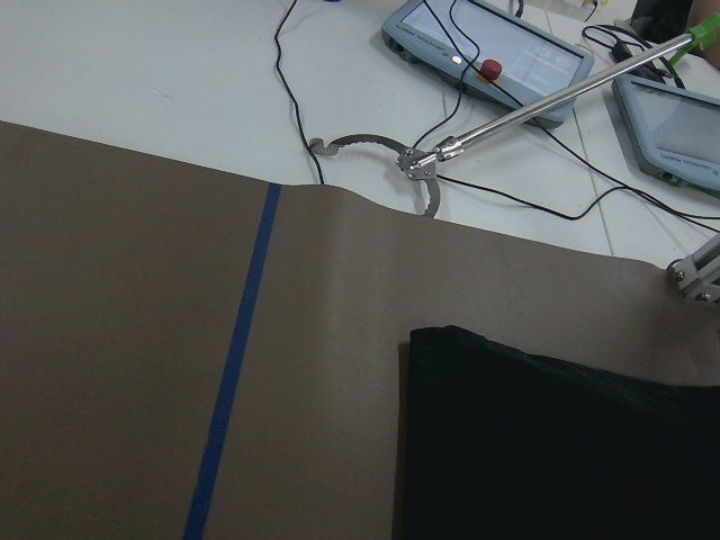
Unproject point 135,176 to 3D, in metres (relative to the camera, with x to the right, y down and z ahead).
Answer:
(-0.171, -0.074, 0.399)

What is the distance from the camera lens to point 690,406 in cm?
39.5

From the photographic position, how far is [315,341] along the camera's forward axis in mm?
356

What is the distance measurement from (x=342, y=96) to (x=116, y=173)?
363 millimetres

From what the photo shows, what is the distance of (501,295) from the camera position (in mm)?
419

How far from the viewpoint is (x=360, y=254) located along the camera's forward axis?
1.337 feet

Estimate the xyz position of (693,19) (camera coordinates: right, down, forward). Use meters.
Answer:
(0.686, -0.523, 1.070)

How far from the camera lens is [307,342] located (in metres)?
0.35

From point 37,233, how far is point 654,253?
0.66m

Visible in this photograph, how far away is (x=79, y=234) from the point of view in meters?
0.36

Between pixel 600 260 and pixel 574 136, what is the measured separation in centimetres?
35.4

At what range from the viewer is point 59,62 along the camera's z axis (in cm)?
59.1

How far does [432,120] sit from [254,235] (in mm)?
390

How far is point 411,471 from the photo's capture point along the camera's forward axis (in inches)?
12.66

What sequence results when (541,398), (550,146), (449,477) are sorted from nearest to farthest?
(449,477) < (541,398) < (550,146)

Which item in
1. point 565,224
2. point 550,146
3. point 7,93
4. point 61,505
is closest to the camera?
point 61,505

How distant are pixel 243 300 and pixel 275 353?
0.04m

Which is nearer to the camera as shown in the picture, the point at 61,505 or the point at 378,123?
the point at 61,505

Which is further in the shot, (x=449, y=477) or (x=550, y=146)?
(x=550, y=146)

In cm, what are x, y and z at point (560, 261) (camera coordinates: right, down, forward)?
(17.5, -1.0, 45.7)

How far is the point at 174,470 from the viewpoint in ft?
0.95

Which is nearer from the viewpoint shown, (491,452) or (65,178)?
(491,452)

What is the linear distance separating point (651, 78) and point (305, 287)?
79.9cm
